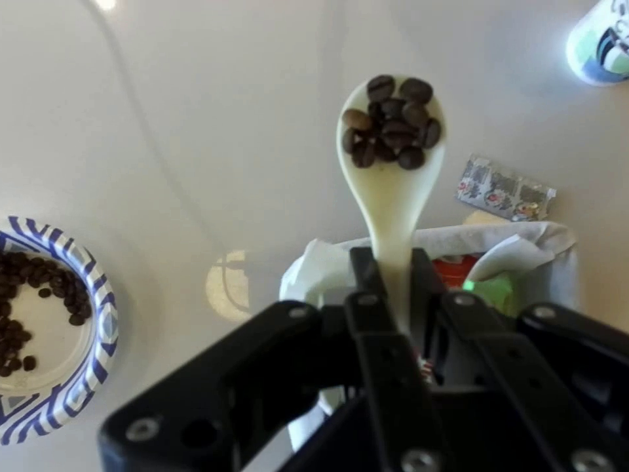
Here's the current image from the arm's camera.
Calculate the distance from the deep plate at column 56, row 341 to point column 170, row 330.
1: 3.2 inches
2: 1.6 inches
-> 1
What's the depth to the cream plastic spoon at column 390, row 202?
1: 4.2 inches
2: 6.5 inches
-> 2
What's the depth of the deep plate at column 56, row 341 in this frame?
1: 7.8 inches
2: 13.6 inches
-> 2
depth of point column 281, row 255
1: 14.5 inches
2: 31.2 inches
3: 67.2 inches
4: 144.9 inches
-> 1
